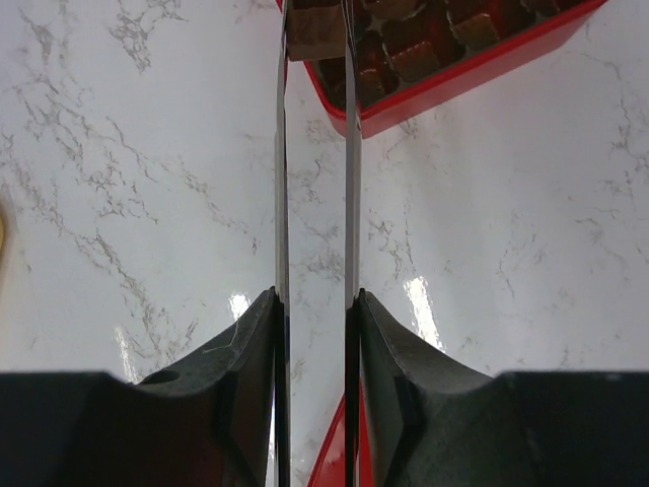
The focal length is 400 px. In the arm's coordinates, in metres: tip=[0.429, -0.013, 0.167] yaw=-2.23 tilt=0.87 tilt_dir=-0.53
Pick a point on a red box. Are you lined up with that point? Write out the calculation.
Red box: at (549, 35)
Where the gripper would land if lowered straight down: (349, 271)
Gap right in the image ≈ 0.123 m
Gap up in the image ≈ 0.145 m
Image right, in the arm's axes = (cos(yaw), sin(yaw)) = (cos(-2.23), sin(-2.23)) = (-0.612, -0.790)
Image up, in the arm's axes = (-sin(yaw), cos(yaw)) = (0.790, -0.612)
Move = gap right * image right + gap up * image up = 0.123 * (-0.612, -0.790) + 0.145 * (0.790, -0.612) = (0.039, -0.186) m
Goal = tip + move = (0.429, -0.013) + (0.039, -0.186) = (0.468, -0.199) m
Distance to move = sqrt(0.039^2 + (-0.186)^2) = 0.190 m
Lined up (within 0.02 m)? 0.190 >= 0.02, so no
